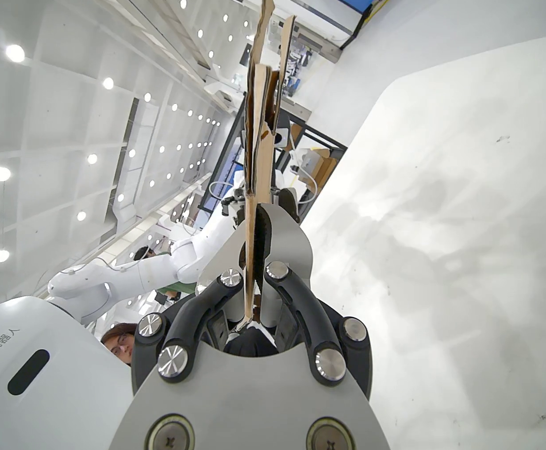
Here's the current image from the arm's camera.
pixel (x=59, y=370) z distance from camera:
11.5 inches
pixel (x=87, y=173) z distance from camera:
140.5 inches
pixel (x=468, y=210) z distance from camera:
9.1 inches
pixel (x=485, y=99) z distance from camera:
9.9 inches
